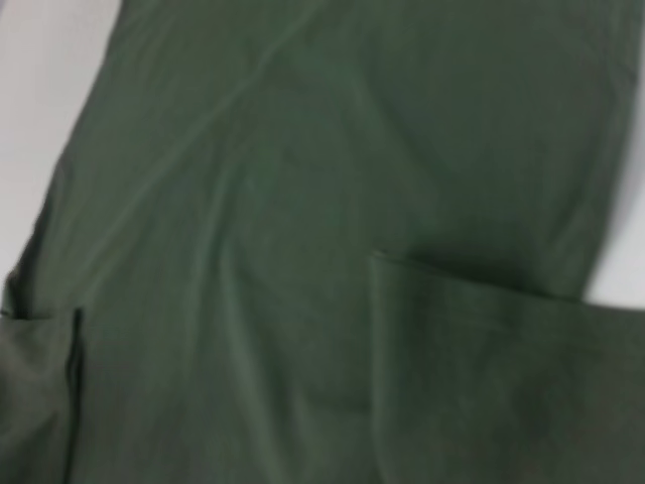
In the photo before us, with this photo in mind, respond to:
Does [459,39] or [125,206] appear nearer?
[459,39]

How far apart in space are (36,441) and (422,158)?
0.341m

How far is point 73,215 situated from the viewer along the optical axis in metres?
0.551

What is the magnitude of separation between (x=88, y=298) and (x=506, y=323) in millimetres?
341

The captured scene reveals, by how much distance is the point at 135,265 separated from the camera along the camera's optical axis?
464 mm

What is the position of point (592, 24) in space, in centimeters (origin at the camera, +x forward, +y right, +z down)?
(31.1, 13.3, -11.1)

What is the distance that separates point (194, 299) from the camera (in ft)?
1.339

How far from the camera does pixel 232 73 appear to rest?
19.30 inches

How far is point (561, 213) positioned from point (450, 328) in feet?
0.237

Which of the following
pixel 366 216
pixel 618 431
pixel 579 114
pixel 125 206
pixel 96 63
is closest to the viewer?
pixel 618 431

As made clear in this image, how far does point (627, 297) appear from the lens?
9.90 inches

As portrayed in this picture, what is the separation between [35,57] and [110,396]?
53.5 centimetres

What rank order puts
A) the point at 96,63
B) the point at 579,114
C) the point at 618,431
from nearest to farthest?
the point at 618,431 < the point at 579,114 < the point at 96,63

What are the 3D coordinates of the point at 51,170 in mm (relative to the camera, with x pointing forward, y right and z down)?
(626, -280, -75)

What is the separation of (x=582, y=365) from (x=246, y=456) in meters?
0.179

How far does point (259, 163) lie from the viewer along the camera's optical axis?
0.424 meters

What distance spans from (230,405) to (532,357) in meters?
0.176

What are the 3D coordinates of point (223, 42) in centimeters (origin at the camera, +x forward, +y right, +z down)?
(51.7, -8.8, -17.0)

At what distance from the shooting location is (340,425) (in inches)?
11.87

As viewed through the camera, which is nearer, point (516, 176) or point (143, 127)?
point (516, 176)

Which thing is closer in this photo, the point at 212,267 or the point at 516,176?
the point at 516,176

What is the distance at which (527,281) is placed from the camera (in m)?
0.275

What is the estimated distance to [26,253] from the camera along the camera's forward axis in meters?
0.561
